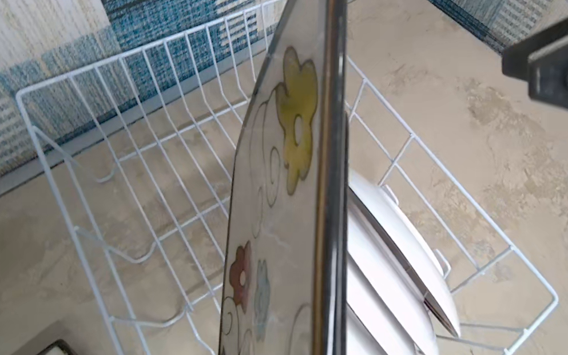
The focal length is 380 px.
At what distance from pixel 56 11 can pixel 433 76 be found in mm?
512

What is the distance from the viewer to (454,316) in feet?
0.939

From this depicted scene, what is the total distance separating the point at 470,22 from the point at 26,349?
816mm

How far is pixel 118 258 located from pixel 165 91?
23.4 centimetres

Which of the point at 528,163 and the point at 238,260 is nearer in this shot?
the point at 238,260

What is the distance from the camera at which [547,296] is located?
43.8cm

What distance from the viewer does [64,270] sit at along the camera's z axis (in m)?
0.445

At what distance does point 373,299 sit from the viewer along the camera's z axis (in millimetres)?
258

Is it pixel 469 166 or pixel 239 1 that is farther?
pixel 239 1

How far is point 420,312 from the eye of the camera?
0.271m

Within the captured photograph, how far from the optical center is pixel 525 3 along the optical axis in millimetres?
612

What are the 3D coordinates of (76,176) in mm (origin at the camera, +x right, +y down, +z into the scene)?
(-247, -1, 499)

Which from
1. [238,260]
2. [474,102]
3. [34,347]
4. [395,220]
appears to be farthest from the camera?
[474,102]

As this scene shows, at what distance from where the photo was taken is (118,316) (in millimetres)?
422

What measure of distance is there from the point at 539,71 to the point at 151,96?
0.520 meters

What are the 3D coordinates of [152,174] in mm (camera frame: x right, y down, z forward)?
(-161, -5, 503)

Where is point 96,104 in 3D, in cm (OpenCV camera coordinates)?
(-24.2, -9.0, 53.5)

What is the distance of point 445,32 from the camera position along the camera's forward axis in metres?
0.657

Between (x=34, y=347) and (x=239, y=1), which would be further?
(x=239, y=1)

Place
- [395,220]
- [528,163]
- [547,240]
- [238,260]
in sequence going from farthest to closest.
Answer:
[528,163]
[547,240]
[395,220]
[238,260]

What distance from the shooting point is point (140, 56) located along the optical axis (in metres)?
0.528

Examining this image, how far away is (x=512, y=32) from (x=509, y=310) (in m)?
0.482

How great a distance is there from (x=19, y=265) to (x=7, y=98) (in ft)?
0.567
